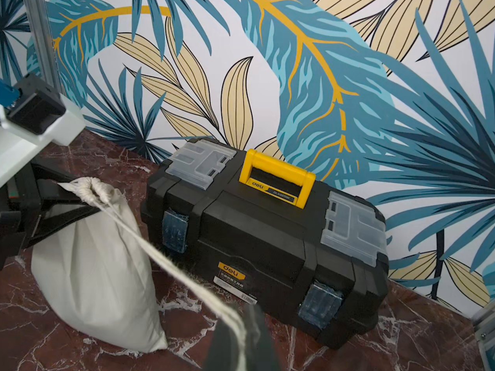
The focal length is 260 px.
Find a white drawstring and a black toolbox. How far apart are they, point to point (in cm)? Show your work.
White drawstring: at (90, 189), depth ≈ 29.6 cm
Black toolbox: at (302, 261), depth ≈ 38.3 cm
Difference across the image ≈ 27.8 cm
Depth difference = 38.3 − 29.6 = 8.7 cm
Total distance = √(difference across the image² + depth difference²) = √(27.8² + 8.7²) = 29.1 cm
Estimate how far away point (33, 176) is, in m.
0.244
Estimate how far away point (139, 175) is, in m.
0.707
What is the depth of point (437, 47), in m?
0.411
